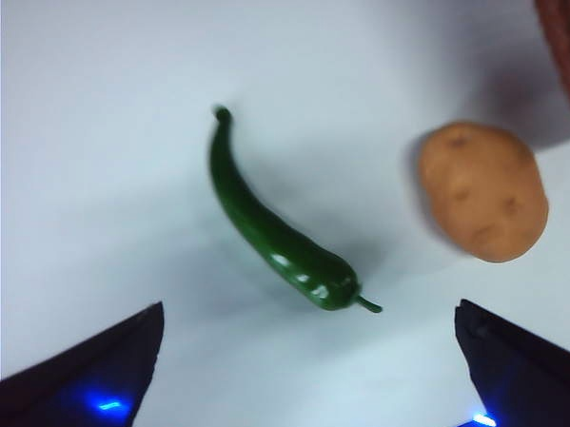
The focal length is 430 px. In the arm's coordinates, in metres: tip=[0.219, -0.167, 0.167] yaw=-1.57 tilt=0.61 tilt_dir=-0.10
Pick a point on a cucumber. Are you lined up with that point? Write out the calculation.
Cucumber: at (276, 226)
Where the gripper would land, going straight down: (297, 327)
Gap right in the picture: about -0.013 m
Gap up in the picture: about 0.056 m
Picture right, in the arm's axes = (cos(yaw), sin(yaw)) = (cos(-1.57), sin(-1.57)) = (0.001, -1.000)
Picture up, in the arm's axes = (-sin(yaw), cos(yaw)) = (1.000, 0.001)
Move = gap right * picture right + gap up * picture up = -0.013 * (0.001, -1.000) + 0.056 * (1.000, 0.001) = (0.056, 0.013) m
New position = tip + move = (0.219, -0.167) + (0.056, 0.013) = (0.275, -0.154) m
Distance to move = sqrt(0.056^2 + 0.013^2) = 0.057 m
Lined up (within 0.02 m)? 0.057 >= 0.02, so no
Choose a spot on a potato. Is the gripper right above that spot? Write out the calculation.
Potato: at (482, 190)
Where the gripper would land, going straight down: (297, 327)
Gap right in the picture: about 0.101 m
Gap up in the picture: about 0.072 m
Picture right, in the arm's axes = (cos(yaw), sin(yaw)) = (cos(-1.57), sin(-1.57)) = (0.001, -1.000)
Picture up, in the arm's axes = (-sin(yaw), cos(yaw)) = (1.000, 0.001)
Move = gap right * picture right + gap up * picture up = 0.101 * (0.001, -1.000) + 0.072 * (1.000, 0.001) = (0.072, -0.101) m
New position = tip + move = (0.219, -0.167) + (0.072, -0.101) = (0.291, -0.268) m
Distance to move = sqrt(0.072^2 + (-0.101)^2) = 0.124 m
Lined up (within 0.02 m)? 0.124 >= 0.02, so no
